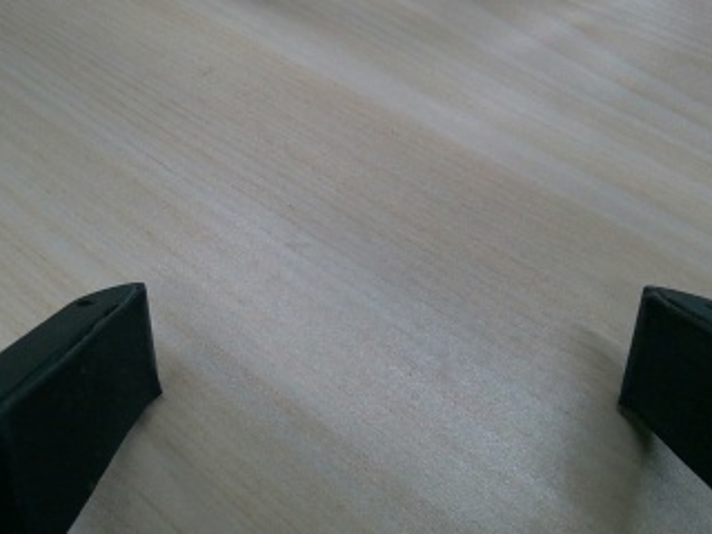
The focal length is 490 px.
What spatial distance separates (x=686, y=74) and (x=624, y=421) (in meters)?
0.106

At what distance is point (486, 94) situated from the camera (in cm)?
13.5

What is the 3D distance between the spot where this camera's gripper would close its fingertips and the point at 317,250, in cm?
1.8

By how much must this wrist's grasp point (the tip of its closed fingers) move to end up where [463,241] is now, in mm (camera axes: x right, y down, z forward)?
(20, -12, 1)

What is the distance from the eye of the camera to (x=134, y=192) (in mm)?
117

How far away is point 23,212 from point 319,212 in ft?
0.235

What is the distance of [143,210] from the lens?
0.378 ft

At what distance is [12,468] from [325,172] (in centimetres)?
9.0

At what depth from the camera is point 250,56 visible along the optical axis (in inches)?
5.48

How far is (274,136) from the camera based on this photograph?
0.414 ft

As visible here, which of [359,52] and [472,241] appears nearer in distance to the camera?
[472,241]

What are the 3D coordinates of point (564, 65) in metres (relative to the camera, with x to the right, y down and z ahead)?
(0.060, -0.058, 0.141)

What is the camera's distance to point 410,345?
0.336ft

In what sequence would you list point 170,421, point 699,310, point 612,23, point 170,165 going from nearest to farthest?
point 699,310 → point 170,421 → point 170,165 → point 612,23

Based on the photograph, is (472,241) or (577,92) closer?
(472,241)

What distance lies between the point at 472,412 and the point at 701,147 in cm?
9.5

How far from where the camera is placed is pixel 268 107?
13.1cm

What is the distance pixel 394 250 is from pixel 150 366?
5.7 centimetres

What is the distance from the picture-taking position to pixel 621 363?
0.336ft

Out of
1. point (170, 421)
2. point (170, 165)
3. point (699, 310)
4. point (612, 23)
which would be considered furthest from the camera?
point (612, 23)

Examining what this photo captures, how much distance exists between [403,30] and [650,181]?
0.267 feet

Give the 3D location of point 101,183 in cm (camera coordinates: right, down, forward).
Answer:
(-6.4, -2.1, 11.8)

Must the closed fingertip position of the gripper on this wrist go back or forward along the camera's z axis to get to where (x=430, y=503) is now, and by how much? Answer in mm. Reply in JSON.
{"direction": "back", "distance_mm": 23}

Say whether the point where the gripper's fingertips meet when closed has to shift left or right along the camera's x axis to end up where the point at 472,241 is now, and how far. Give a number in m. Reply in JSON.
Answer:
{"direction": "right", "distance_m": 0.022}

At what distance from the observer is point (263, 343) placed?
4.01 inches

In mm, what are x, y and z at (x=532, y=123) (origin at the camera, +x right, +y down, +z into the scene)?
(47, -38, 130)

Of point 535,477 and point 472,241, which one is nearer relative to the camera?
point 535,477
